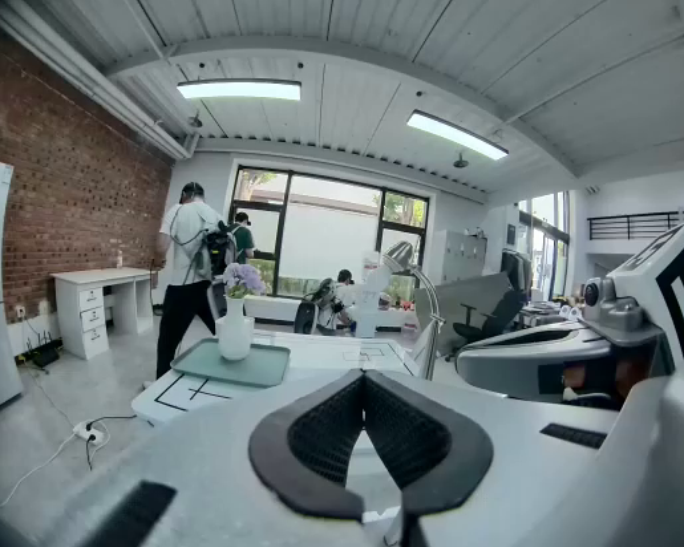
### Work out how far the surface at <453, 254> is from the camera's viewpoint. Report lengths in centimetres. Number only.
285

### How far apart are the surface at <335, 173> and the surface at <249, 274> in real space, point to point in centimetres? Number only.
295

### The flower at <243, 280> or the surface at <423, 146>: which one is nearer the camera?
flower at <243, 280>

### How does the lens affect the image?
Wide-angle, with curved distortion

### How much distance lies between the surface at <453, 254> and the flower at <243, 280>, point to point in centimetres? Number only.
307

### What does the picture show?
A gripper with dark jaws faces a white table holding a vase of purple flowers on a green tray, with people in a bright room behind it.

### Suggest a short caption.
Robot gripper facing a flower vase

